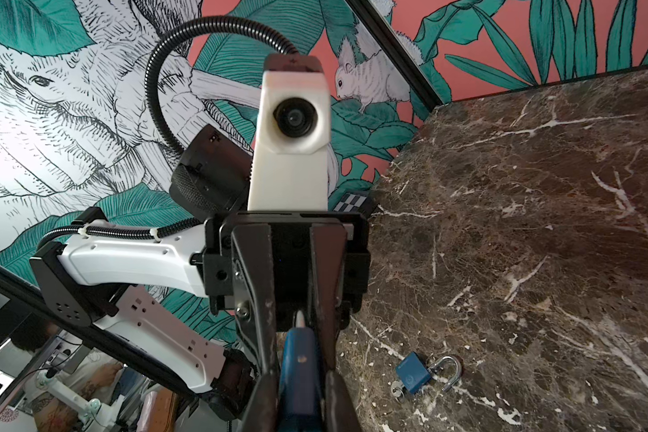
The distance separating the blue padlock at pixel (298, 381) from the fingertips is 0.016 m.
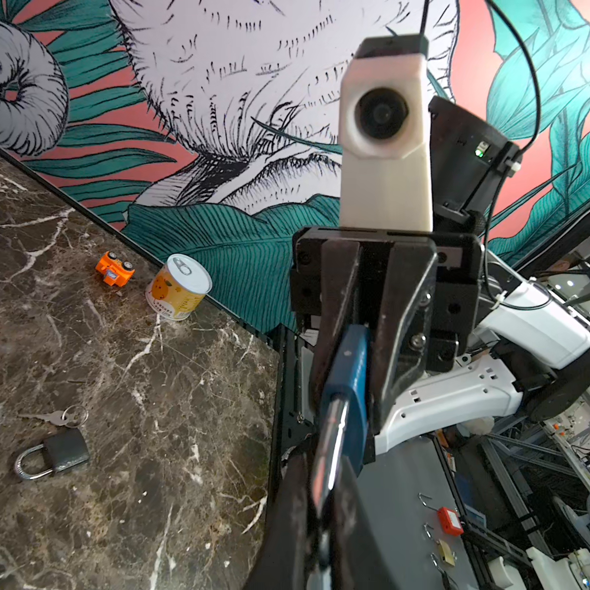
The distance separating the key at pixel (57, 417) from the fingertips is 0.340 m.
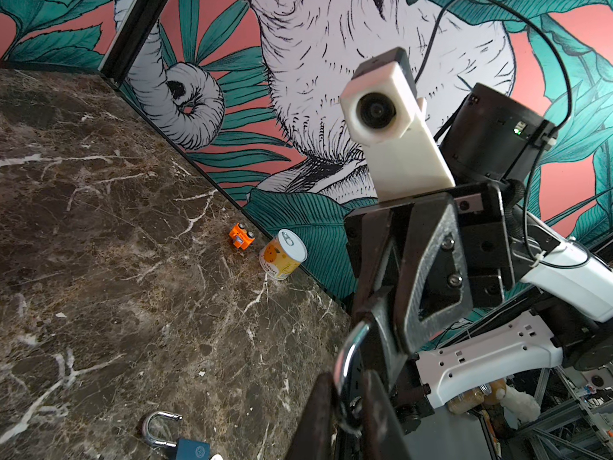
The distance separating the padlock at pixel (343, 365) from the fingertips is 0.010 m.
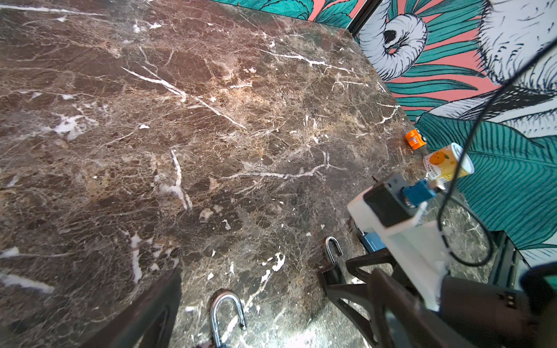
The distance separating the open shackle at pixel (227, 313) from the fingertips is 0.136 m.
